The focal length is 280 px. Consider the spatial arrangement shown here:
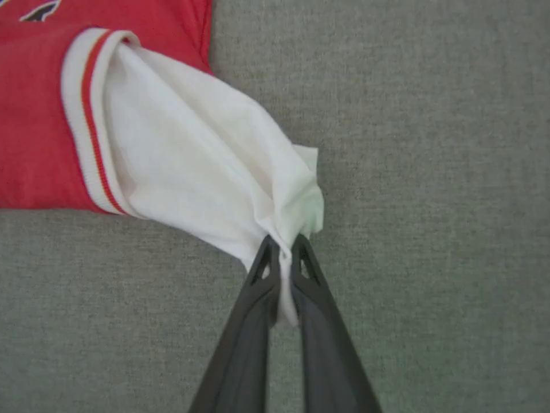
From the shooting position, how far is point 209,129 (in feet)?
0.352

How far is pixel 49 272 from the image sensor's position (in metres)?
0.135

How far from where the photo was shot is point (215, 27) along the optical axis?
0.136m

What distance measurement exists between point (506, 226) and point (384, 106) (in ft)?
0.231

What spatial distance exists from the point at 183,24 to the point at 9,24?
0.091 meters

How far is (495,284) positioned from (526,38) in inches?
4.45

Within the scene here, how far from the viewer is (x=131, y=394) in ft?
0.414

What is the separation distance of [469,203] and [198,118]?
113mm

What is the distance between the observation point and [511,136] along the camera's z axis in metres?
0.114

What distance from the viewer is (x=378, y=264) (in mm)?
115

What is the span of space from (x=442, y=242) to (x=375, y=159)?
0.142 ft

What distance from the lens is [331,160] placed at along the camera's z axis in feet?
0.397

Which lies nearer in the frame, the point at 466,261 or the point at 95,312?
the point at 466,261

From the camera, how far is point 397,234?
115 millimetres

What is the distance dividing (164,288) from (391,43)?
0.493 ft

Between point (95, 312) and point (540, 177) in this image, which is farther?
point (95, 312)

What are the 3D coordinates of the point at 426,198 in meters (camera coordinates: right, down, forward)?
(0.062, -0.003, 0.115)

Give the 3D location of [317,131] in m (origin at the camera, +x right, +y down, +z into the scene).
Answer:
(0.018, -0.033, 0.123)

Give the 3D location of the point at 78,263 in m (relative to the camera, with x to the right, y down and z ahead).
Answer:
(-0.092, 0.026, 0.133)

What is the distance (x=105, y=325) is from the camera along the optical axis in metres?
0.130
